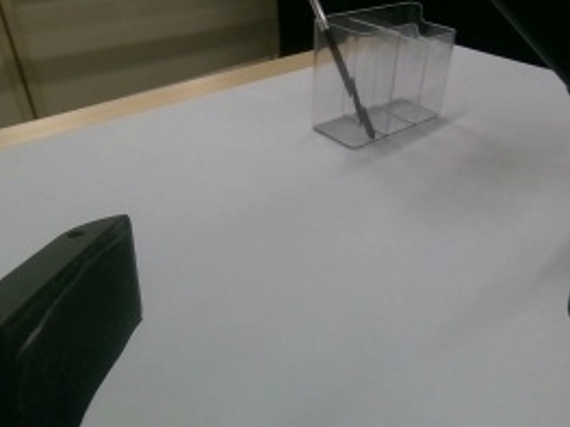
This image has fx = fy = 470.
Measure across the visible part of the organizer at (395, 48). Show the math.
Actual size ≈ 12.2 cm
Edge pixels: (383, 7), (383, 137)
Apparent size = 137 − 7 = 130 px
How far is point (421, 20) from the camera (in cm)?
44.9
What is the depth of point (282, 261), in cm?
28.8
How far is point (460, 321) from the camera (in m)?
0.252
